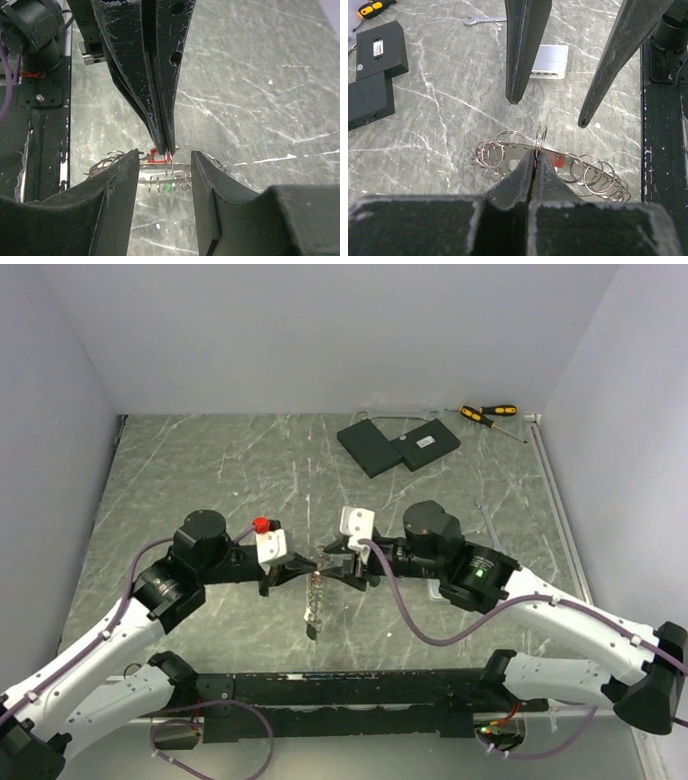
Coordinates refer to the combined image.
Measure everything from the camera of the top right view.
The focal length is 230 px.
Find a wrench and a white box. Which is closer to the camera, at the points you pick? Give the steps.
Wrench: at (482, 20), depth ≈ 55.9 cm
White box: at (549, 54), depth ≈ 45.4 cm
Depths: 45.4 < 55.9
Closer to the camera: white box
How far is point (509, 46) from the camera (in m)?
0.103
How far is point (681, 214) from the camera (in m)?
0.323
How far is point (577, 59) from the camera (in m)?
0.473
